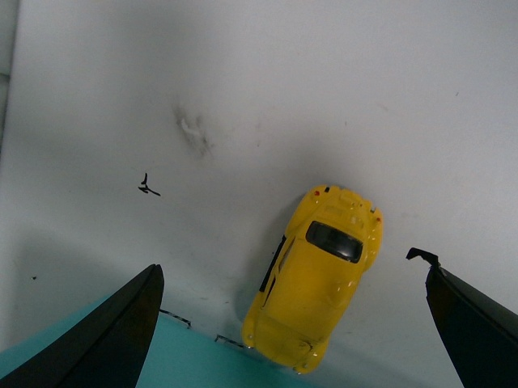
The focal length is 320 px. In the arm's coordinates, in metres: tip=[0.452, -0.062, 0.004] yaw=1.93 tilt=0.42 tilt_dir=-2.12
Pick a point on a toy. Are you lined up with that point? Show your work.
Toy: pixel (329, 246)
Spot straight below the gripper: (307, 223)
Error right in the image ≈ 0.012 m
Error up in the image ≈ -0.009 m
Image right, in the arm's axes = (cos(yaw), sin(yaw)) = (cos(1.93), sin(1.93)) = (-0.352, 0.936)
Image up, in the arm's axes = (-sin(yaw), cos(yaw)) = (-0.936, -0.352)
Move = error right · image right + error up · image up = 0.012 · (-0.352, 0.936) + (-0.009) · (-0.936, -0.352) = (0.004, 0.014) m
Goal = tip + move = (0.452, -0.062) + (0.004, 0.014) = (0.456, -0.048) m
Length of the move = √(0.004² + 0.014²) = 0.015 m
Lined up (within 0.02 m)? 0.015 < 0.02, so yes
